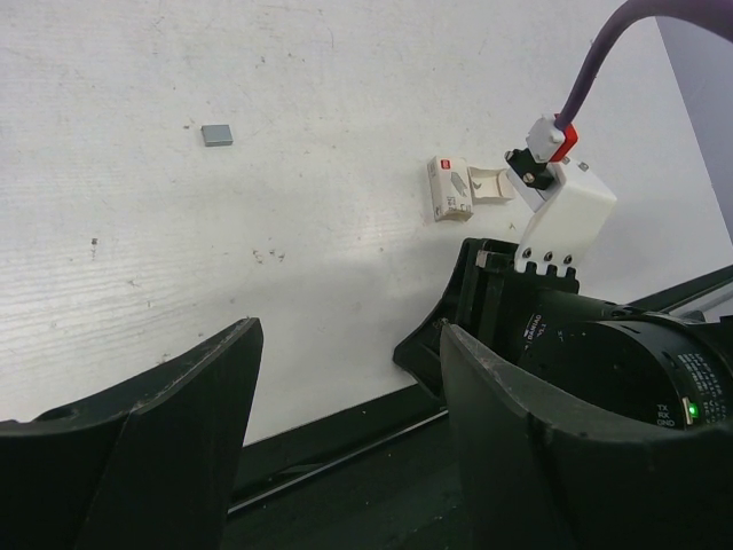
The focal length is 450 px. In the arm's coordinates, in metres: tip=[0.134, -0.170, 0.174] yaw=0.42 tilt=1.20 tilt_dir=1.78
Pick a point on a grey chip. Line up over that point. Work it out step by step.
Grey chip: at (218, 134)
Going straight down, the gripper lands at: (237, 363)
Gap right in the image ≈ -0.029 m
Gap up in the image ≈ 0.152 m
Image right, in the arm's axes = (cos(yaw), sin(yaw)) = (cos(0.42), sin(0.42)) = (0.913, 0.408)
Image up, in the arm's axes = (-sin(yaw), cos(yaw)) = (-0.408, 0.913)
Move = gap right × image right + gap up × image up = -0.029 × (0.913, 0.408) + 0.152 × (-0.408, 0.913) = (-0.088, 0.127) m
Goal = tip + move = (0.134, -0.170) + (-0.088, 0.127) = (0.046, -0.043) m
Length of the move = √((-0.088)² + 0.127²) = 0.155 m
Lined up before the move (within 0.02 m)? 0.155 ≥ 0.02, so no
